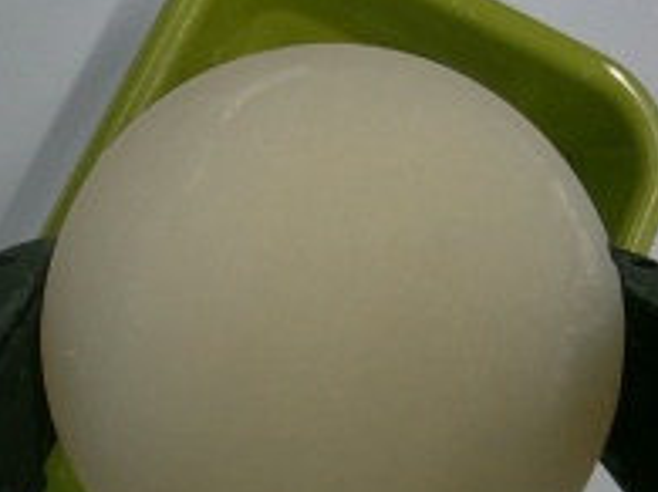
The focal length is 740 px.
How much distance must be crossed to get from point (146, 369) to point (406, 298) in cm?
2.8

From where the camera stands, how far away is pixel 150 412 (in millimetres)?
75

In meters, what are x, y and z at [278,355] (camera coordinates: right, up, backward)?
(-0.005, -0.011, -0.075)

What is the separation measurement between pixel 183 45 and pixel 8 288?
5.9 cm

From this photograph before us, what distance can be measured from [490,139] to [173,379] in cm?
4.1

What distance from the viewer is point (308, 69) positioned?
78 millimetres

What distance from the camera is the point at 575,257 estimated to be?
79mm

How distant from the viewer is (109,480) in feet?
0.253

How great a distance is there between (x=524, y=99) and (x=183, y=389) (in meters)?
0.094

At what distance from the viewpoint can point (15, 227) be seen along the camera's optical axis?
0.471ft

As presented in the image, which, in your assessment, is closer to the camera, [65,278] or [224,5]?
[65,278]

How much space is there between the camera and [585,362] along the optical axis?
0.262 feet

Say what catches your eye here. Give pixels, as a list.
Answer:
- green soap dish [548, 116]

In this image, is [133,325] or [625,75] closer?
[133,325]

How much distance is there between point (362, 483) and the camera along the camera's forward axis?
0.249 ft

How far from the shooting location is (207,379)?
7.4 cm

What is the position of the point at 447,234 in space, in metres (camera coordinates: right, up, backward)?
(0.012, 0.001, -0.075)
